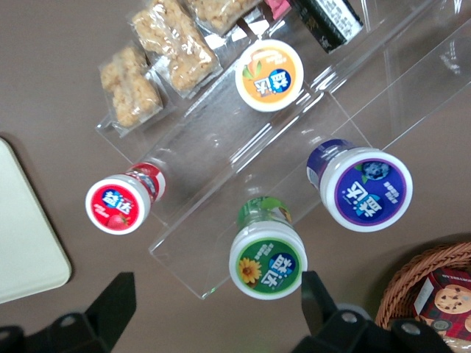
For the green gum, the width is 0.052 m.
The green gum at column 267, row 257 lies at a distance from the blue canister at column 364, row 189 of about 0.078 m.
